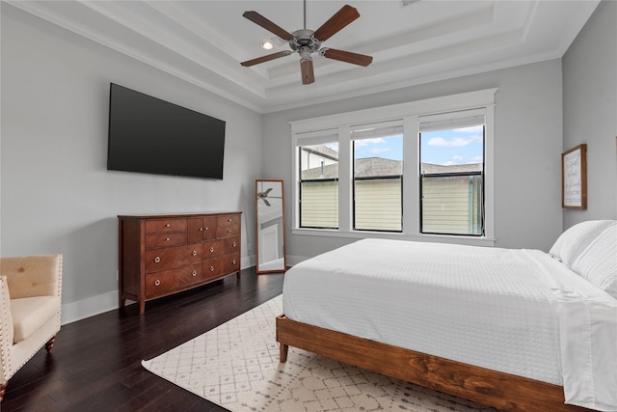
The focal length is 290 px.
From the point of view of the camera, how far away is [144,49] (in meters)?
3.29

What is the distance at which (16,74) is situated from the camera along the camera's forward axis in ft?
8.11

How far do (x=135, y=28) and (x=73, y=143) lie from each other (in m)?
1.31

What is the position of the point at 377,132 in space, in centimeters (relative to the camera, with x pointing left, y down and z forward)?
(-106, -113, 446)

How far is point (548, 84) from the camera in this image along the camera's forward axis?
339cm

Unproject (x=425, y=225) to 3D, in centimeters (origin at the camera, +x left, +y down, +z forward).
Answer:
(-169, 28, 417)

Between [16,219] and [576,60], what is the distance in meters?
5.47

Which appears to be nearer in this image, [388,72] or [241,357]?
[241,357]

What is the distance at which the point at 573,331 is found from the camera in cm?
123

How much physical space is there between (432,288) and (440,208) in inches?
109

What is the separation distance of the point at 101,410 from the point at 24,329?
27.8 inches

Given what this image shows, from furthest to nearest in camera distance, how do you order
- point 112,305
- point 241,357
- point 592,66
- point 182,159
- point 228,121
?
point 228,121
point 182,159
point 112,305
point 592,66
point 241,357

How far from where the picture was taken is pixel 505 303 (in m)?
1.39

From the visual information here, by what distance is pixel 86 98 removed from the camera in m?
2.94

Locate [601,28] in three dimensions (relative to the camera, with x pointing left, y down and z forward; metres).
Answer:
(-2.44, -1.48, 2.41)

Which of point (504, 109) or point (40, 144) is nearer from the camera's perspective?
point (40, 144)

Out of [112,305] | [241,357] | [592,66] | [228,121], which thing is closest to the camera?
[241,357]

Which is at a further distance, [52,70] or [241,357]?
[52,70]

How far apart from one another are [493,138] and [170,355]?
419 cm

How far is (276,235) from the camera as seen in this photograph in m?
4.96

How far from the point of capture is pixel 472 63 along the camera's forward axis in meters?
3.60

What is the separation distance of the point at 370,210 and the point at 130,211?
3294mm

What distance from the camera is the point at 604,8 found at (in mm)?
2326
